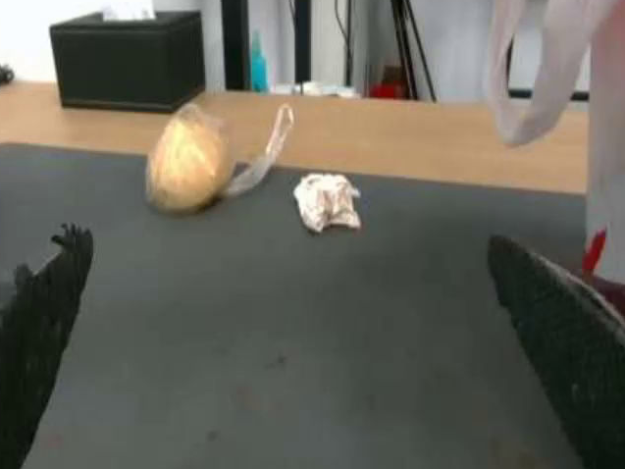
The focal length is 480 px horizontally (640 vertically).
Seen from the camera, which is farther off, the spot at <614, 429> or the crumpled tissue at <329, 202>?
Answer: crumpled tissue at <329, 202>
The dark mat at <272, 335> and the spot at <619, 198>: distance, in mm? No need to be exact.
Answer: 192
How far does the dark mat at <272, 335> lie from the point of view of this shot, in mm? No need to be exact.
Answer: 312
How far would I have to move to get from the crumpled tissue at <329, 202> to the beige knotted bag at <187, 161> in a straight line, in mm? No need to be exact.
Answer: 130
